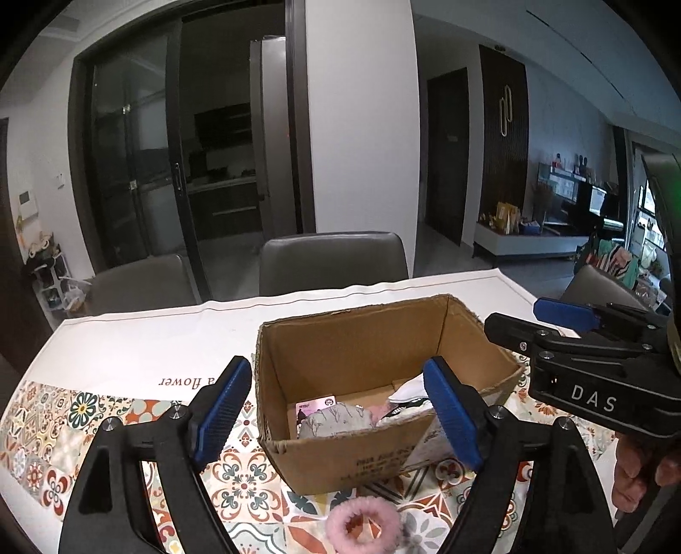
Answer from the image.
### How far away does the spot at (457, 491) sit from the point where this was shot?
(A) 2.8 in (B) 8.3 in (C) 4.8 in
B

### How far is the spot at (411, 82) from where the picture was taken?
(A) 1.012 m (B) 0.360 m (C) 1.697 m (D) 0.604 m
A

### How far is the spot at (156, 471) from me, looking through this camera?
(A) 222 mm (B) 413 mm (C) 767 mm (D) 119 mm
A

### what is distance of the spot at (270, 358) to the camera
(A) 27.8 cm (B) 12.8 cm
A

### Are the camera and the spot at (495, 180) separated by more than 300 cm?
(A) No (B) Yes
A

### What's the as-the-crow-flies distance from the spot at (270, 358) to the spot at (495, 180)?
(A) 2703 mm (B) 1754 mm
A

